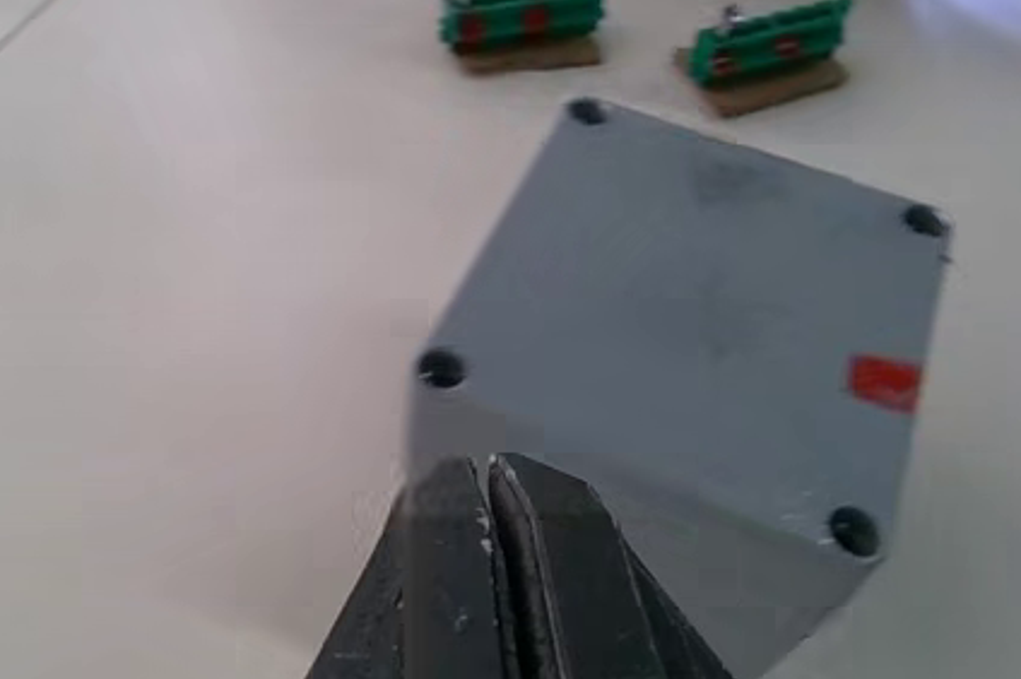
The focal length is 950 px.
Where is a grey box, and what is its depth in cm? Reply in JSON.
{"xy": [692, 316], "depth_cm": 14.0}
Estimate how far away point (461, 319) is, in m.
0.139
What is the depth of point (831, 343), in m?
0.138
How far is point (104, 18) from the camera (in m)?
0.262
